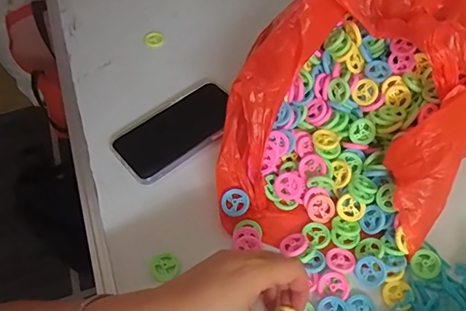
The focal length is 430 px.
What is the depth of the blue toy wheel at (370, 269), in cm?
42.0
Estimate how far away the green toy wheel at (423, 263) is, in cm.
42.7
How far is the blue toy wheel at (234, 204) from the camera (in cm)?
45.5
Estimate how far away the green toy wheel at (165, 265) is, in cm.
43.6
